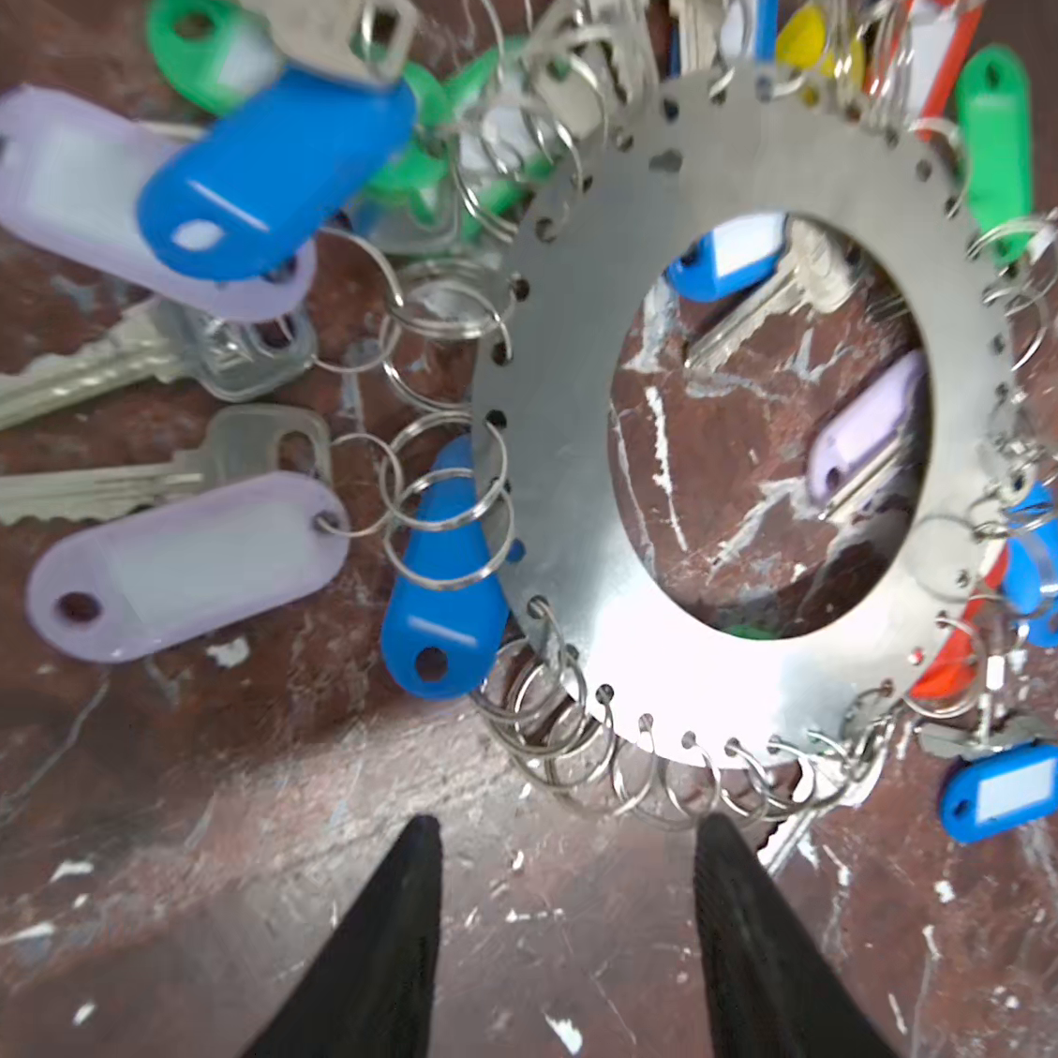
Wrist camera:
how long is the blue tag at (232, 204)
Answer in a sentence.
The physical length of the blue tag at (232, 204) comes to roughly 4.1 cm.
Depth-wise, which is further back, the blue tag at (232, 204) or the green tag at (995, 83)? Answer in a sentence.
Out of the blue tag at (232, 204) and the green tag at (995, 83), the one further from the camera is the green tag.
